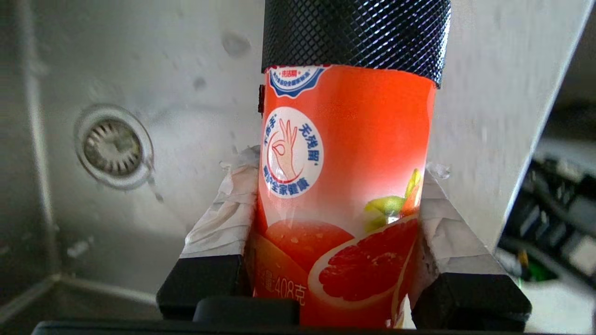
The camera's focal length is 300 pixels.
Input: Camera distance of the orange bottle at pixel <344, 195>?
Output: About 8.6 centimeters.
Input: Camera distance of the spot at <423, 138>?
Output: About 9.1 centimeters.
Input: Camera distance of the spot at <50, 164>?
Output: About 43.1 centimeters.
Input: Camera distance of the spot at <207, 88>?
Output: About 37.9 centimeters.
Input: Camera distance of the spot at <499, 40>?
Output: About 14.4 centimeters.
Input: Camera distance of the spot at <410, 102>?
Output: About 8.6 centimeters.
